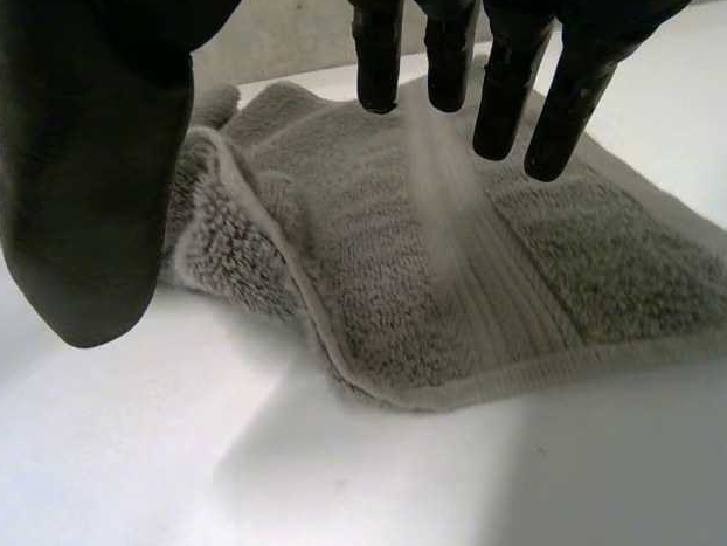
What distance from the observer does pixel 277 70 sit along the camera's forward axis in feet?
2.666

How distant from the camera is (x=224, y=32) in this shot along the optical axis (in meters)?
0.814

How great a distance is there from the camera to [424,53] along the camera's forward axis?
0.689 m

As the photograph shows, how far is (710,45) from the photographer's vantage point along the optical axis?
43.0cm

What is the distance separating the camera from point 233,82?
86.9 centimetres
